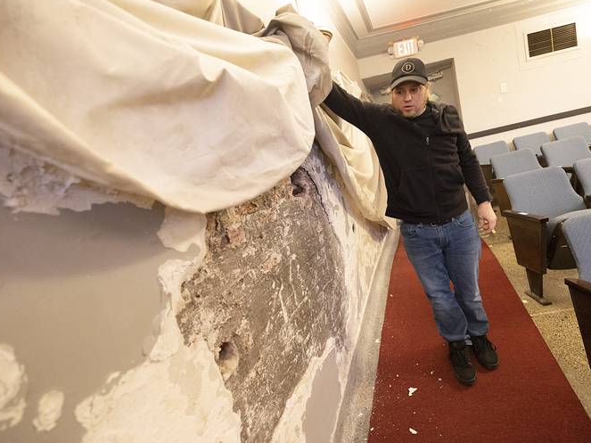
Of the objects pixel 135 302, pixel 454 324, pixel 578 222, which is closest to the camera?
pixel 135 302

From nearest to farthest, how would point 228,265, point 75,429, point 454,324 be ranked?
point 75,429 → point 228,265 → point 454,324

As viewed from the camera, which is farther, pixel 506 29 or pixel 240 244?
pixel 506 29

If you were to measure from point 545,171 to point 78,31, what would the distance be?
3131 mm

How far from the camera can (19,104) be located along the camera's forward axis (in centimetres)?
40

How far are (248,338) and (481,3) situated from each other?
250 inches

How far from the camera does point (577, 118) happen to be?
223 inches

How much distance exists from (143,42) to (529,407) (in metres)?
2.01

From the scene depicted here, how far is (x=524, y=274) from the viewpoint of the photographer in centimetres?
275

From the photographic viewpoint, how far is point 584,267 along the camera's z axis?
1.41m

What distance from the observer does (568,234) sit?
4.70 feet

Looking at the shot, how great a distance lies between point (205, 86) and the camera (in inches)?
26.6

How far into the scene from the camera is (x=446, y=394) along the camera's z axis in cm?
173

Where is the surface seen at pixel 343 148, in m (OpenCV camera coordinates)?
(0.30, -0.45, 2.05)

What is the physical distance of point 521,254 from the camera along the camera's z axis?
240cm

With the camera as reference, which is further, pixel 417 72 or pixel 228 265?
pixel 417 72

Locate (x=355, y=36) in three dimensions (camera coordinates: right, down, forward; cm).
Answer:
(98, -302, 545)

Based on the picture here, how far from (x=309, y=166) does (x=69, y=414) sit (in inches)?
52.6

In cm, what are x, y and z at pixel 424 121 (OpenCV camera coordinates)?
(63, -49, 161)

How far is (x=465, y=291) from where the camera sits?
1.80m

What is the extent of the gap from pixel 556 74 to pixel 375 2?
142 inches

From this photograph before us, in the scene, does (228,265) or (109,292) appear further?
(228,265)

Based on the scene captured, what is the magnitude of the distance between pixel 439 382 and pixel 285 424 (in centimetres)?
111
